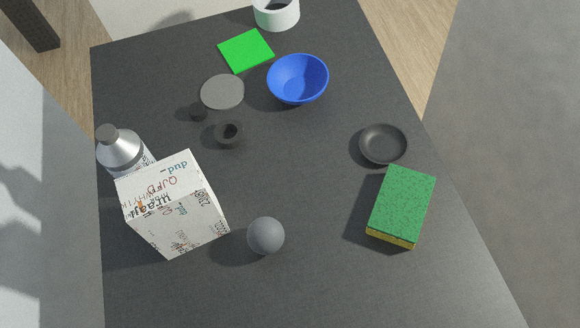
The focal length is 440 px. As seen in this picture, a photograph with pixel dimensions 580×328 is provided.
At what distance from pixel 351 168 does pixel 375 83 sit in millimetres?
184

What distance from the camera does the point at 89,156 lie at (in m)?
1.14

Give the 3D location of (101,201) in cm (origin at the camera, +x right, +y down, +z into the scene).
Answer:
(-31.7, 6.3, 73.4)

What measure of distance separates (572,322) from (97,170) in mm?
1087

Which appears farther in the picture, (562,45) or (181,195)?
(562,45)

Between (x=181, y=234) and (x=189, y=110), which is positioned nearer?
(x=181, y=234)

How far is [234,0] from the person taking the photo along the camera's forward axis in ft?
3.79

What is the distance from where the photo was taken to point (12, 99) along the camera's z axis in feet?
2.76

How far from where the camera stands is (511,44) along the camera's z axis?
0.95 metres

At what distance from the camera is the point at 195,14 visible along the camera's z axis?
45.59 inches

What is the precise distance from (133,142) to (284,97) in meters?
0.28

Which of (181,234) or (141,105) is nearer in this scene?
(181,234)

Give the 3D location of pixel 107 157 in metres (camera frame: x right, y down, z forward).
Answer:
(-0.270, -0.010, 0.643)

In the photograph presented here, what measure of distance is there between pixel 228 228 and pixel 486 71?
0.78 metres

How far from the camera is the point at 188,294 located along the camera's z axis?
2.115 ft

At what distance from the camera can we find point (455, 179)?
1.43 metres

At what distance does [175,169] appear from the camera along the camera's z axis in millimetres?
564
